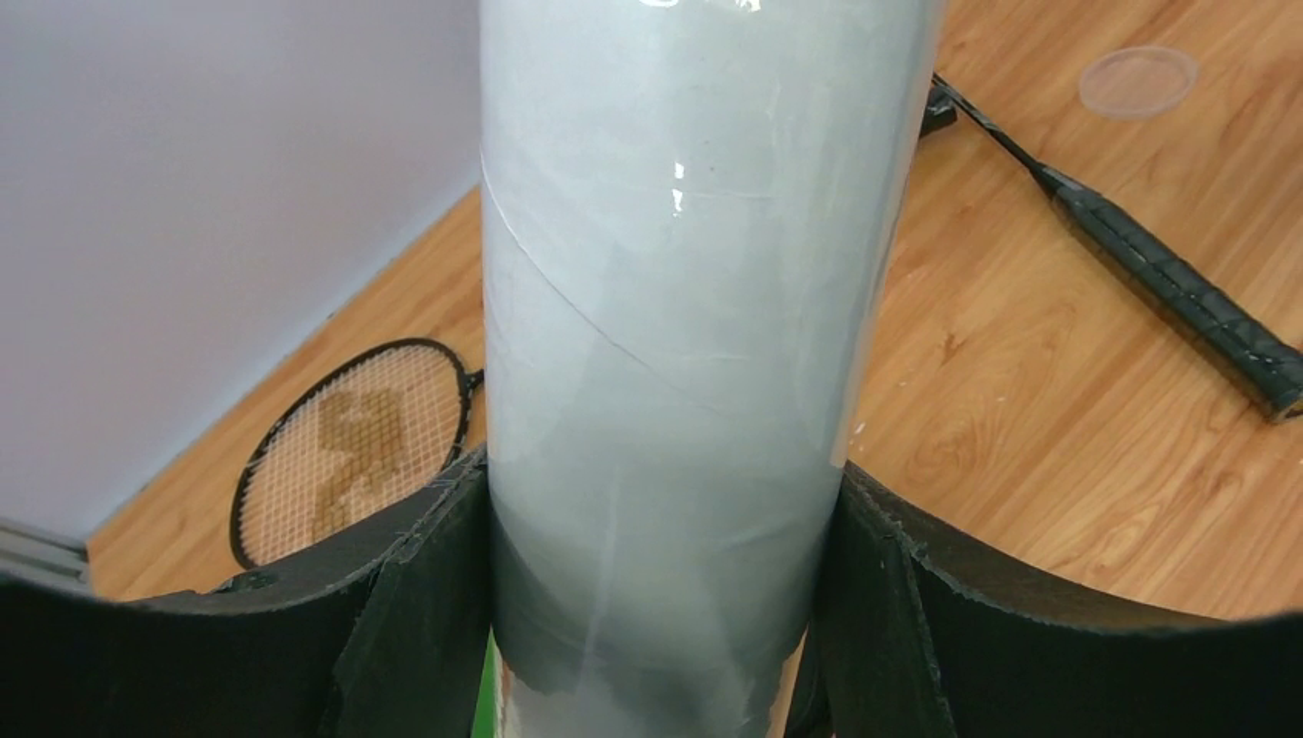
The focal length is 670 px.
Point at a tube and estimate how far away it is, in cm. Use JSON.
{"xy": [702, 122], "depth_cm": 7.4}
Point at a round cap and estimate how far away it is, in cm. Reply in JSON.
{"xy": [1137, 80], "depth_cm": 44.9}
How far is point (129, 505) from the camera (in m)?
0.629
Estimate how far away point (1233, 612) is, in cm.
28.5
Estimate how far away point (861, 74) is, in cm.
7.6
